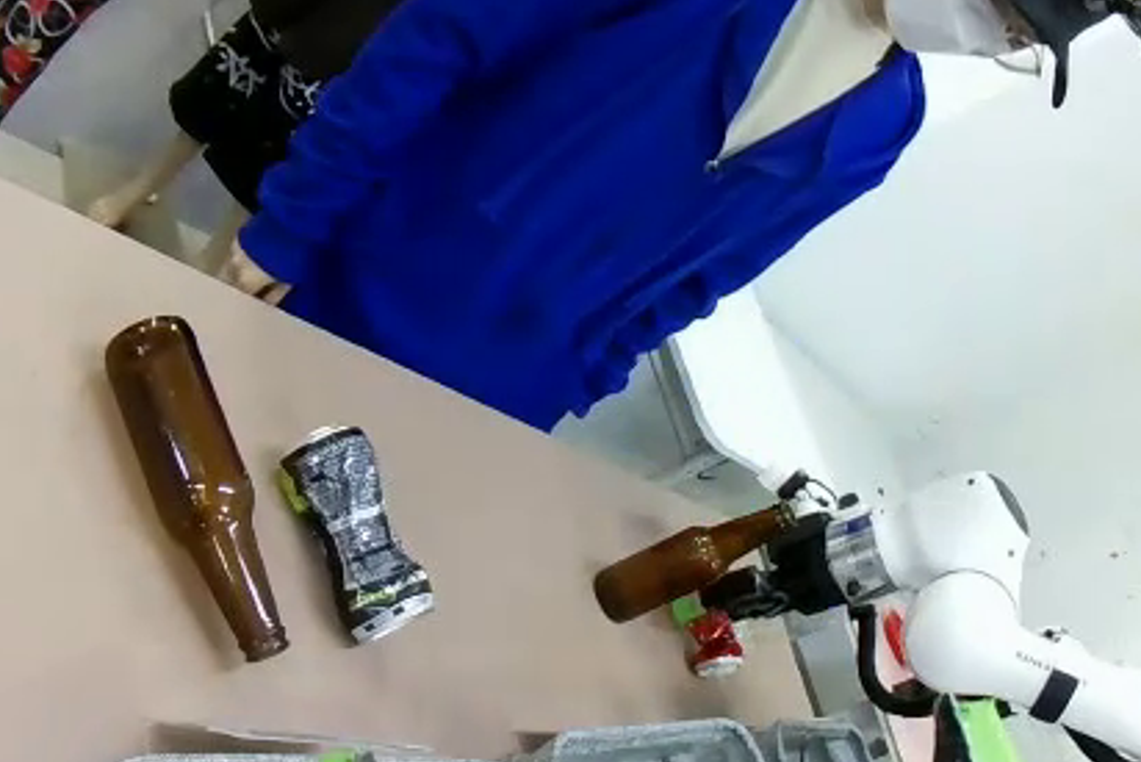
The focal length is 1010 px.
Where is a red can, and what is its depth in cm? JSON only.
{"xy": [707, 647], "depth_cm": 98.9}
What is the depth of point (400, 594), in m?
0.594
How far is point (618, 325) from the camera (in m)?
1.024
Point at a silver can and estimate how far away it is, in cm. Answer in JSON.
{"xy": [355, 533], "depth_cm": 59.8}
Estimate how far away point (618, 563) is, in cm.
91.3
